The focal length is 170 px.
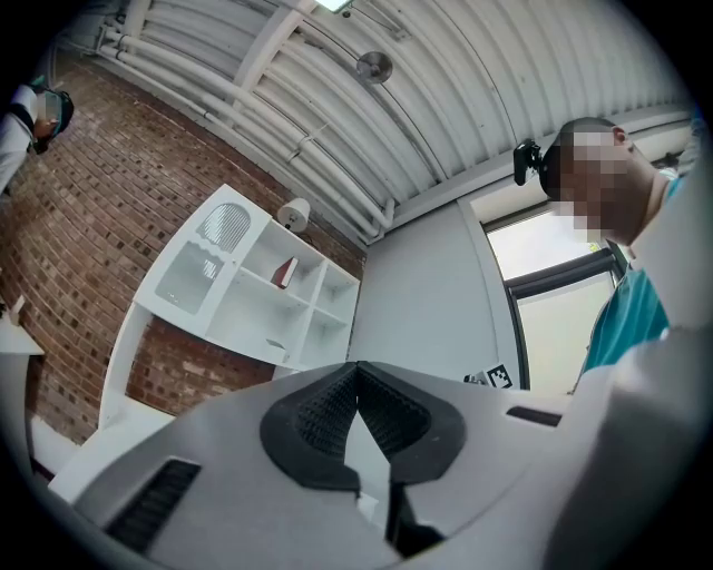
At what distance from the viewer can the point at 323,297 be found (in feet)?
3.989

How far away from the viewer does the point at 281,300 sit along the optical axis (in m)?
0.859

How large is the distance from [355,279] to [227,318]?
0.815 metres

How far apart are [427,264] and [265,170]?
60.73 inches

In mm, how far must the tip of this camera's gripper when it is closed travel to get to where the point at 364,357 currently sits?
1238

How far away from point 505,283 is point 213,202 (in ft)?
5.858

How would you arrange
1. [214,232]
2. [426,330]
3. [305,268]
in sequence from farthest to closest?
[305,268] → [426,330] → [214,232]

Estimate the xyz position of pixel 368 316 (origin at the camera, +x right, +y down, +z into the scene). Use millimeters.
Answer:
(114, 287, 1420)

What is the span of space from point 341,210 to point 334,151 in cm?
54.5

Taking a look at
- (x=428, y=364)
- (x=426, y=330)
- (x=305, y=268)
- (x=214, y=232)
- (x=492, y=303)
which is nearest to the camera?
(x=214, y=232)

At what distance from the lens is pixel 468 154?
1072 millimetres

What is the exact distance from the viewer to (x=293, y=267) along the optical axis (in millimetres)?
795

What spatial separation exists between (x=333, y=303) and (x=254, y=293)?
550 mm

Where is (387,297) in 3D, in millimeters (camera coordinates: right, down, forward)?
(266, 119, 1369)

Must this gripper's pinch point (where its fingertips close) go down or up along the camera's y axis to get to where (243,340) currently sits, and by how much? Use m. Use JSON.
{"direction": "down", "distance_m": 0.246}

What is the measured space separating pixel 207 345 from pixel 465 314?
4.632 feet

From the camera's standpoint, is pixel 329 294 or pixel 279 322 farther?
pixel 329 294

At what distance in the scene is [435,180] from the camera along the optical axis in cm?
139.0

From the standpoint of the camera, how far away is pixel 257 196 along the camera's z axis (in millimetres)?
1079

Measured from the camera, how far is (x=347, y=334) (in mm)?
985

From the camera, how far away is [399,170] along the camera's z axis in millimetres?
1380

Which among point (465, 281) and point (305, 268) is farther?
point (305, 268)

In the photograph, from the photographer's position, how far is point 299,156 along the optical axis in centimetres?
106.3

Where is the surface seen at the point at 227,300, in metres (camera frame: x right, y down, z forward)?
(-0.664, 0.087, 0.757)

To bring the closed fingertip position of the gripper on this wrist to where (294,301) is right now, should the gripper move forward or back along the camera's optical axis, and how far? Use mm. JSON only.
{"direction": "forward", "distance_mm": 723}

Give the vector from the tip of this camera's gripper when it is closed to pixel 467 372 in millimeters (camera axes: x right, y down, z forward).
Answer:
(566, 402, 597)
